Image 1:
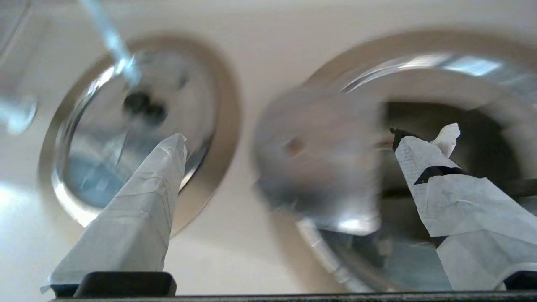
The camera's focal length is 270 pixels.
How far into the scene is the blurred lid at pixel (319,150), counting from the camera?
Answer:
27.0 cm
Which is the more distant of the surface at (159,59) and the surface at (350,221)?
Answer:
The surface at (159,59)
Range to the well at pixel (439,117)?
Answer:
25.0 cm
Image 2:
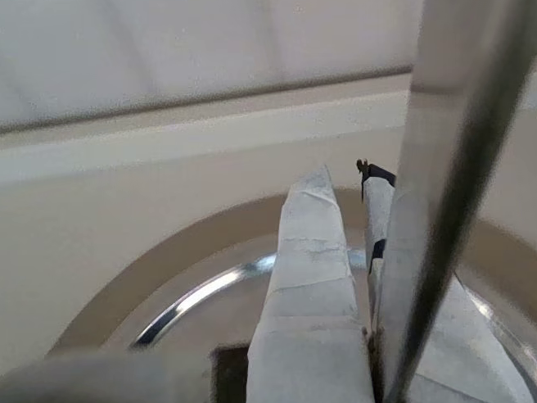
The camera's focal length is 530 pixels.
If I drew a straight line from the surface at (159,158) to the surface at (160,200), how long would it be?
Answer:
2.9 cm
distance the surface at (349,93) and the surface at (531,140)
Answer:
10.8 cm
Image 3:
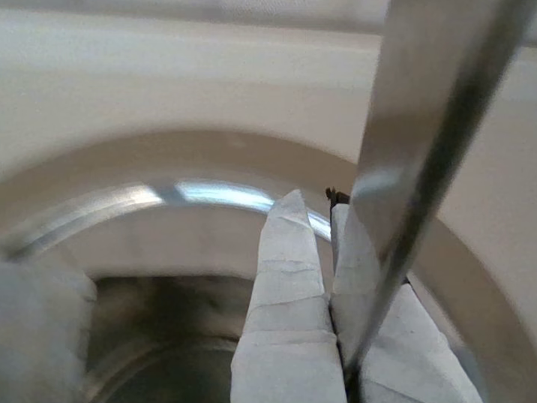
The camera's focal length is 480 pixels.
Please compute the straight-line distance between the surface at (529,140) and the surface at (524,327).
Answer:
11.6 cm
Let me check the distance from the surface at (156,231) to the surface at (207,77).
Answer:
9.8 cm
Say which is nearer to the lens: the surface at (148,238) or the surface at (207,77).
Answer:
The surface at (148,238)
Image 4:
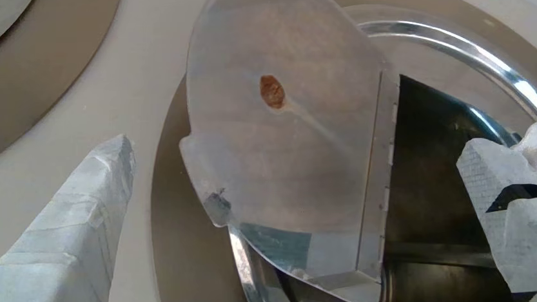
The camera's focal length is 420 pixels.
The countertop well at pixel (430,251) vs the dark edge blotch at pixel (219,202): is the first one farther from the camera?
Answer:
Yes
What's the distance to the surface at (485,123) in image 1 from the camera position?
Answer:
23.8 cm
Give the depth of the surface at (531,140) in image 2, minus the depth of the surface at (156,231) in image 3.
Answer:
6.4 cm
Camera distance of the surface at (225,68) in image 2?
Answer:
31.9 cm
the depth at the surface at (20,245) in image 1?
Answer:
34.6 cm
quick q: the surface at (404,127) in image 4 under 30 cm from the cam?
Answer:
Yes
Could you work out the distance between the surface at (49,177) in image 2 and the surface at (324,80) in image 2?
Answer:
18.1 cm
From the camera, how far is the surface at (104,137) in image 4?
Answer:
17.8 cm
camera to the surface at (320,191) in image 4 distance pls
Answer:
17.9 cm
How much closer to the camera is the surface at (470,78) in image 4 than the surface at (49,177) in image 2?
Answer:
8.5 cm
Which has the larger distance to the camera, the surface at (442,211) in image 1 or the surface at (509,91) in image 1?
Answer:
The surface at (509,91) in image 1
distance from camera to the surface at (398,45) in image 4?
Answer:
24.2 cm
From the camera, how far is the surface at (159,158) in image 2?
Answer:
32.7 cm
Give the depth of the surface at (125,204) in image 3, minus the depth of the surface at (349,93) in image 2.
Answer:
-6.5 cm
